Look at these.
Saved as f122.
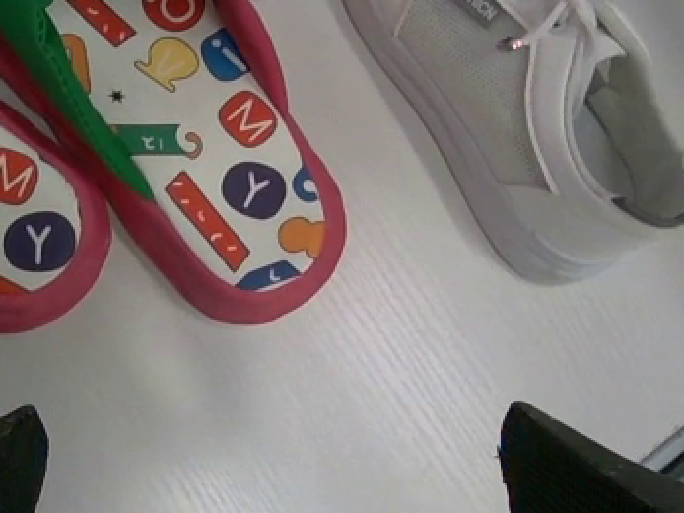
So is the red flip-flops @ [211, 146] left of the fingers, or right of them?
Left
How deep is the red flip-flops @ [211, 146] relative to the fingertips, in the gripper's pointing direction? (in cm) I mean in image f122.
17.9 cm
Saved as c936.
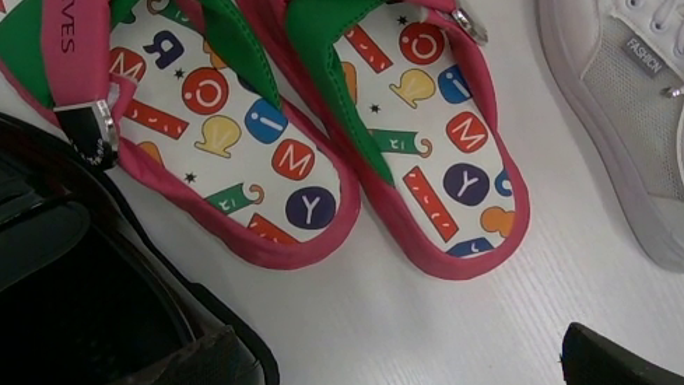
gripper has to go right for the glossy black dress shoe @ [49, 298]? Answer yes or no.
No
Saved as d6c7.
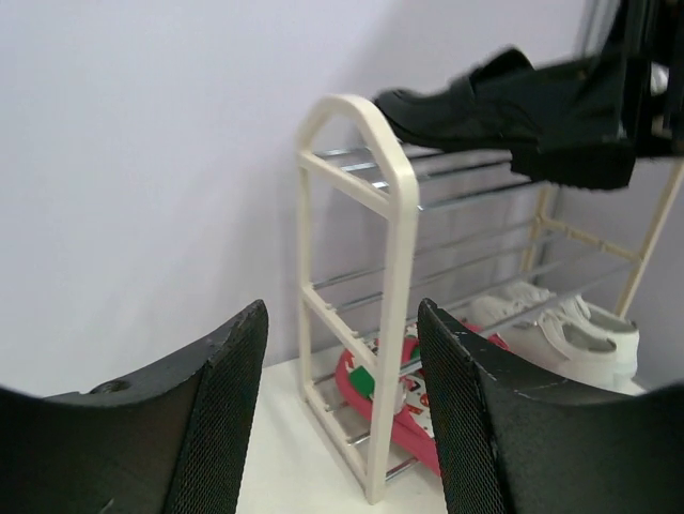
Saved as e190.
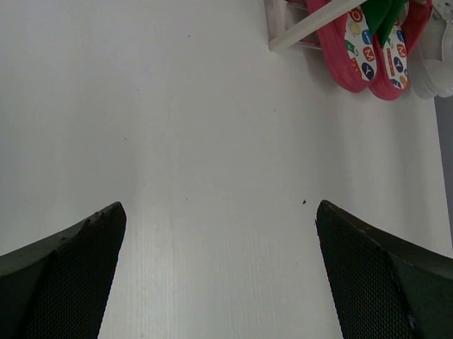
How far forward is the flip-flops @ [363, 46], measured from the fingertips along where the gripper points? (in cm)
35.4 cm
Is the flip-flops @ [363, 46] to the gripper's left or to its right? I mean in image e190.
Right
